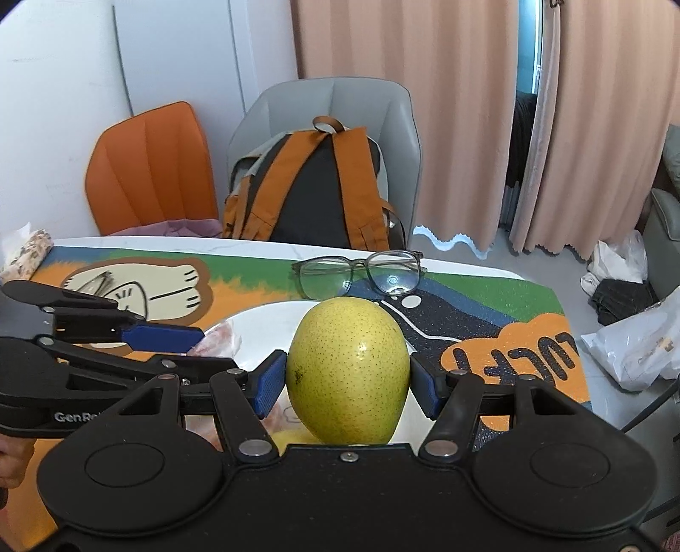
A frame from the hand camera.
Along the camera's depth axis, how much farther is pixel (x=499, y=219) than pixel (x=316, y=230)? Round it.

About 86 centimeters.

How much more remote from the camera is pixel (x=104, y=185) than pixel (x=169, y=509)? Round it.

Roughly 74 centimeters farther from the camera.

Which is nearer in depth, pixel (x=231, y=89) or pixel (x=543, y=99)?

Going with pixel (x=231, y=89).

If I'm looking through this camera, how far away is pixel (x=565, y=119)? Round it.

Its depth is about 98 centimeters.

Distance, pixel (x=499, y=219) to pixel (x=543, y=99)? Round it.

I'd say 65 centimeters.

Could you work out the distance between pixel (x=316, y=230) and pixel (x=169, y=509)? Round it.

About 55 centimeters.

